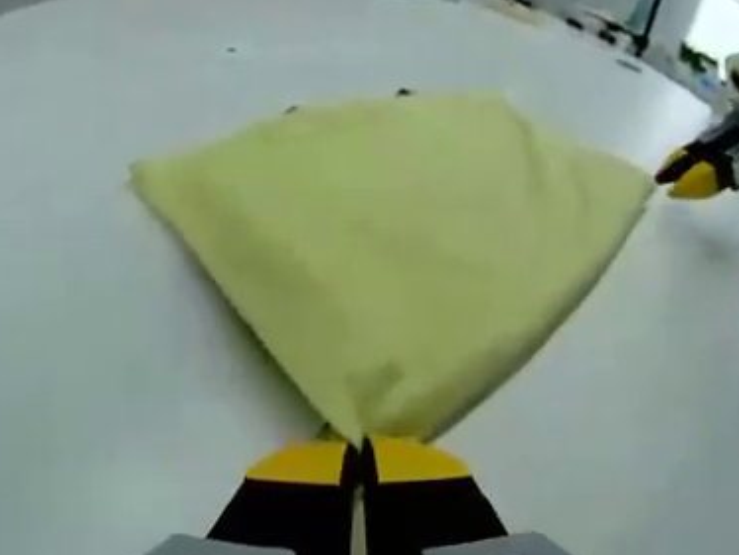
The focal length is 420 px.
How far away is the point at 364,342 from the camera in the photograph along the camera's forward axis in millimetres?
155

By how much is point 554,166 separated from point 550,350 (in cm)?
16.7

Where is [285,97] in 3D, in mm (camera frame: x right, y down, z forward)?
(-67, -143, 310)

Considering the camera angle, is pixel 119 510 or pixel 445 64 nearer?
pixel 119 510

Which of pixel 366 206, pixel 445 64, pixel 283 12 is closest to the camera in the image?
pixel 366 206

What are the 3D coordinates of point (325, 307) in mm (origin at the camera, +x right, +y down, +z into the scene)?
(-17, 12, 163)

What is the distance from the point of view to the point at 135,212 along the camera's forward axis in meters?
0.19

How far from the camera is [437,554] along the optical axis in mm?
59

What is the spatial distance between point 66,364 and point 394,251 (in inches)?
5.92

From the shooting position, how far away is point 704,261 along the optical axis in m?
0.29

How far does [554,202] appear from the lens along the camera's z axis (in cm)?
25.5

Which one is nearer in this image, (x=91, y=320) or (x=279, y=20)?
(x=91, y=320)

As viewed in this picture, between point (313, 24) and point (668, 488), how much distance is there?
60.2 cm

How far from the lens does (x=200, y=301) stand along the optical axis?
16.6cm

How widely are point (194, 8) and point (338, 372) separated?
0.61m

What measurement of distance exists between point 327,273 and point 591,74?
829mm

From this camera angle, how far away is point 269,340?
6.00 inches

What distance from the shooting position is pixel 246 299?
0.16 m

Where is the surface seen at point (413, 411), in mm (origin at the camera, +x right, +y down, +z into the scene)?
(16, 47, 141)

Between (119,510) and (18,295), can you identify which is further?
(18,295)

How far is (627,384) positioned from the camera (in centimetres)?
18.1

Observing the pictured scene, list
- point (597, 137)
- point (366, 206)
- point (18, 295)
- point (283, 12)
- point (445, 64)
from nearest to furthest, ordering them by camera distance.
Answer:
point (18, 295) < point (366, 206) < point (597, 137) < point (445, 64) < point (283, 12)

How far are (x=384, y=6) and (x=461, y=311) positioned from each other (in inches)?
28.80
